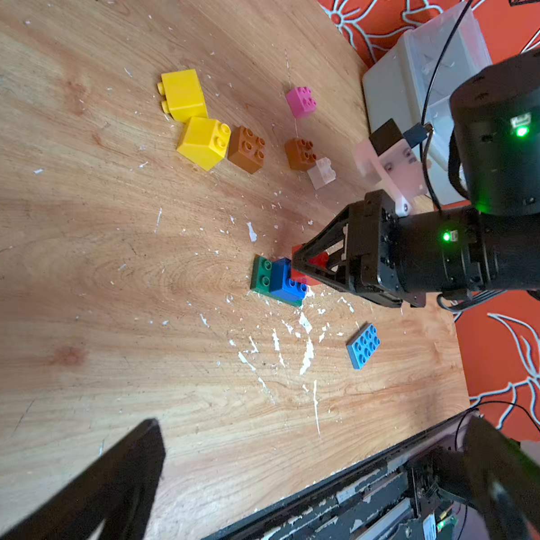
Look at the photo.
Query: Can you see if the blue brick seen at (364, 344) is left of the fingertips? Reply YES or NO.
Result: NO
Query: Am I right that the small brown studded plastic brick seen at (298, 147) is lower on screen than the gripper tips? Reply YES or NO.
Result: NO.
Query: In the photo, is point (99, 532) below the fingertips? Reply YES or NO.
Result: YES.
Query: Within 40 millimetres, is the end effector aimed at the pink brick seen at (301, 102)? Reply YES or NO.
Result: NO
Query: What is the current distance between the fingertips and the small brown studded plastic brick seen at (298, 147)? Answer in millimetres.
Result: I'd put it at 341 millimetres.
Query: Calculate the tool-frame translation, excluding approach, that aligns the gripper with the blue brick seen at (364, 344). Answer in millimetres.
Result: In the gripper's own frame, pointing the fingers straight at the blue brick seen at (364, 344) calls for a shift of 73 millimetres right and 187 millimetres down.
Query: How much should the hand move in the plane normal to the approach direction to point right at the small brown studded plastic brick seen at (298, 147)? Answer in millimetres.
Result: It's 14 millimetres left and 36 millimetres up in the gripper's frame.
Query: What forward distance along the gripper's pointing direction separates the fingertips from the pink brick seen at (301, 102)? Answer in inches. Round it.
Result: Around 15 inches forward.
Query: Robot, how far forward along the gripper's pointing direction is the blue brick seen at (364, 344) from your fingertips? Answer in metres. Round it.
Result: Approximately 0.25 metres.
